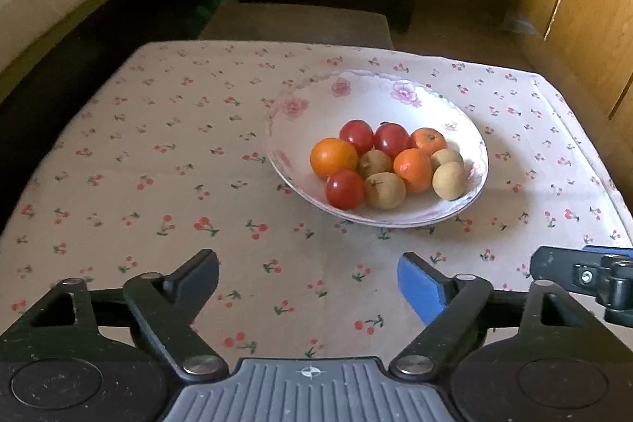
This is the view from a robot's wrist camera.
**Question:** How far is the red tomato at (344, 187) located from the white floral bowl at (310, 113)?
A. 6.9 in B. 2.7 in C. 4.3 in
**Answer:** C

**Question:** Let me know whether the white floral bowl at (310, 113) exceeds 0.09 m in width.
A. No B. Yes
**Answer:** B

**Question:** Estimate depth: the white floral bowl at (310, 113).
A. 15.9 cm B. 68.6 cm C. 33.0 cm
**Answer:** C

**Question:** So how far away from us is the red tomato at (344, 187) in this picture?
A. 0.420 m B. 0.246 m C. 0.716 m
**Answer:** B

